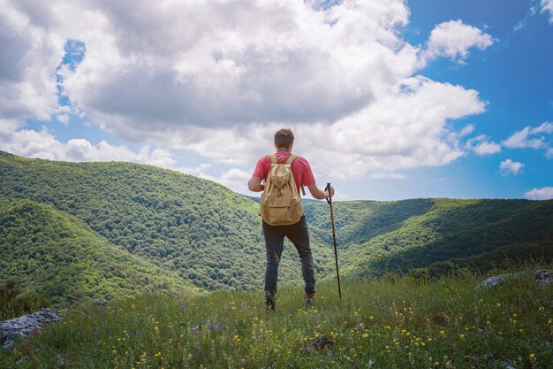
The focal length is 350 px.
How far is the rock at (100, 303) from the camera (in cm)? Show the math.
Edge pixels: (91, 302), (107, 304)
Physical size: about 33.2 cm
Size in pixels = sqrt((107 - 91)^2 + (304 - 302)^2) = 16 px
Depth = focal length * physical size / size in pixels = 350 * 33.2 / 16 = 726.3 cm
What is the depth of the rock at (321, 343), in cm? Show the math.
Edge pixels: (312, 344), (333, 343)
Physical size: about 21.1 cm
Size in pixels = sqrt((333 - 312)^2 + (344 - 343)^2) = 21 px
Depth = focal length * physical size / size in pixels = 350 * 21.1 / 21 = 351.7 cm
